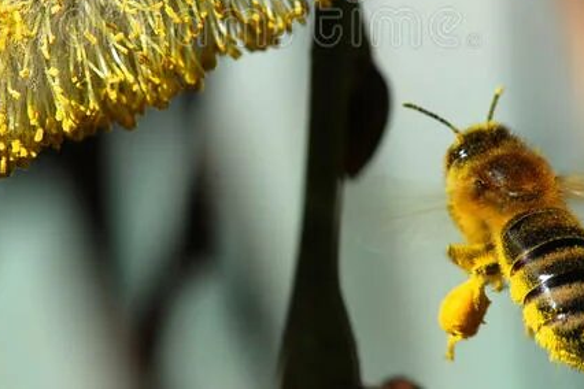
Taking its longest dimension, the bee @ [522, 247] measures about 0.015 m.
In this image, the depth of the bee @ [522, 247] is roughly 0.082 m.
